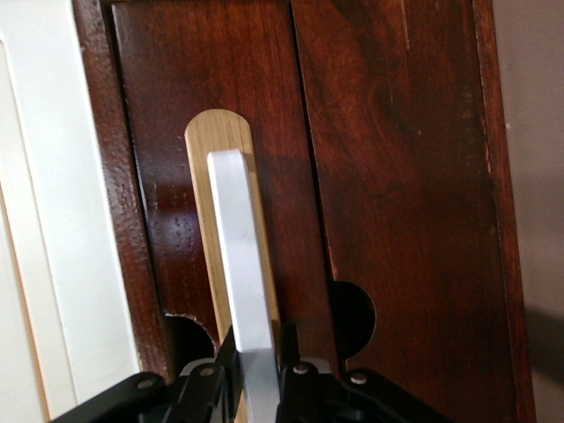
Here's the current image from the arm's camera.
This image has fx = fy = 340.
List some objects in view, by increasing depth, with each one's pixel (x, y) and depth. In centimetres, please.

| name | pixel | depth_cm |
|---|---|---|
| light wooden strip | [212, 129] | 14.9 |
| dark brown wooden cabinet | [376, 125] | 16.4 |

